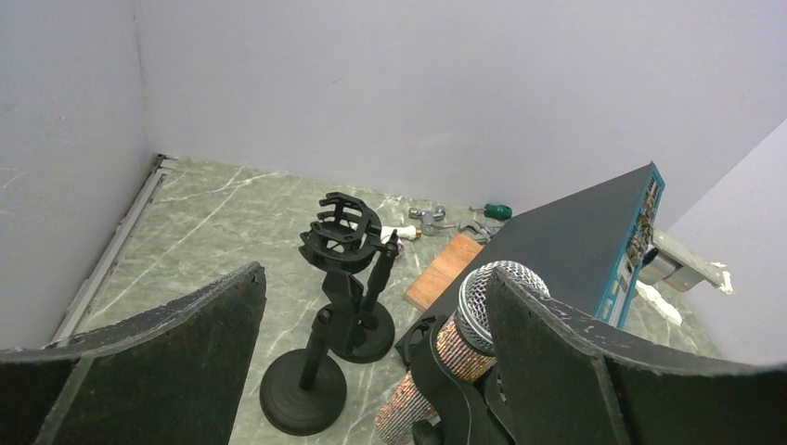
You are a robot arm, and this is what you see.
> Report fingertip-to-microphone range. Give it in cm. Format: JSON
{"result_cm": 12.1}
